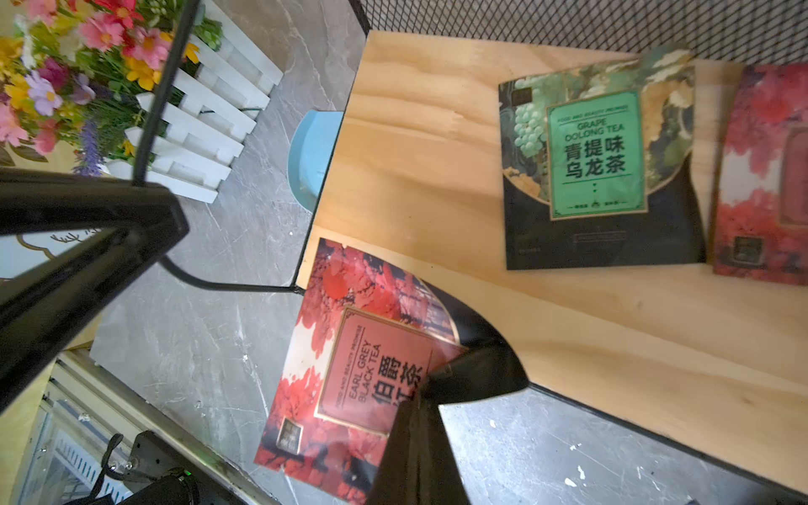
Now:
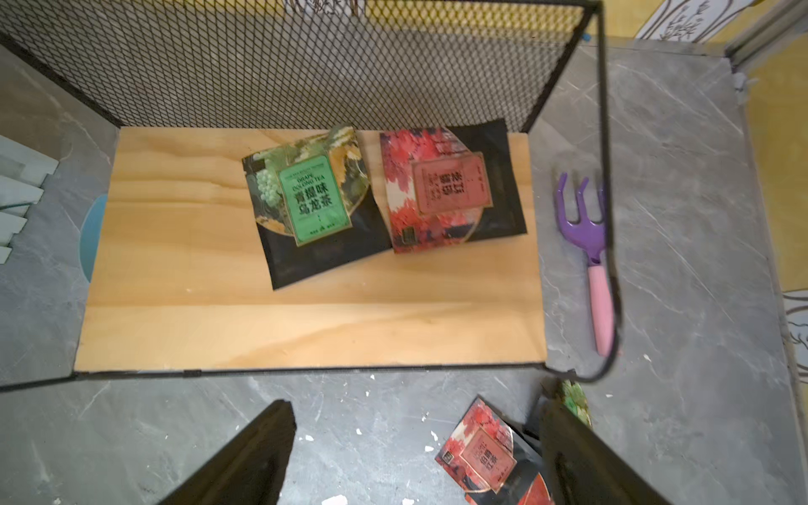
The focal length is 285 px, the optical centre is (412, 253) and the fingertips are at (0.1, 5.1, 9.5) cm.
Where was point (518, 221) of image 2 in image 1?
out of view
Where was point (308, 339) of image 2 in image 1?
[540, 347]
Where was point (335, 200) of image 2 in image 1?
[632, 167]
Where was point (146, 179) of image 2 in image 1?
[386, 97]
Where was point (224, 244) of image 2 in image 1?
[455, 194]
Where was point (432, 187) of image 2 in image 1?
out of view
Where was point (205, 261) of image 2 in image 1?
[431, 209]
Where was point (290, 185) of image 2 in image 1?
[562, 131]
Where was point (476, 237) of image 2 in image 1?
out of view
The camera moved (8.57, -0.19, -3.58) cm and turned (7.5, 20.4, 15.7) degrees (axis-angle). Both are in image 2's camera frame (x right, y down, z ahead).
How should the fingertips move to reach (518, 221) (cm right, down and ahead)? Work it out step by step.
In image 1: out of view, so can't triangulate
Depth by eye ≈ 19.6 cm
Right of the camera = (x − centre x) × depth / focal length = (518 − 412) × 19.6 / 285 = 7.3 cm
Down from the camera = (y − centre y) × depth / focal length = (221 − 253) × 19.6 / 285 = -2.2 cm
From the fingertips = (right, down, depth) − fingertips = (7.3, -2.2, 19.6) − (0.1, 5.1, 9.5) = (7.2, -7.3, 10.1) cm
Between the fingers? no
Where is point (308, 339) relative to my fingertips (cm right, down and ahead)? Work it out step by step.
In image 1: (540, 347)
Lens distortion: small
Corrected for the turn = (540, 347) rotated by (-7.5, -20.4, -15.7) degrees = (458, 355)
Disparity in x = 458 − 308 = 150 px
Pixels from centre = 458 − 412 = 46 px
Depth = (focal length × move right − pixels from centre × move ahead) / disparity = (285 × 8.57 − 46 × (-3.58)) / 150 = (2442.45 − (-164.68)) / 150 = 2607.13 / 150 = 17.4 cm
Right of the camera ≈ -6.4 cm
Down from the camera ≈ 4.9 cm
From the fingertips = (right, down, depth) − fingertips = (-6.4, 4.9, 17.4) − (0.1, 5.1, 9.5) = (-6.5, -0.2, 7.9) cm
Between the fingers? no
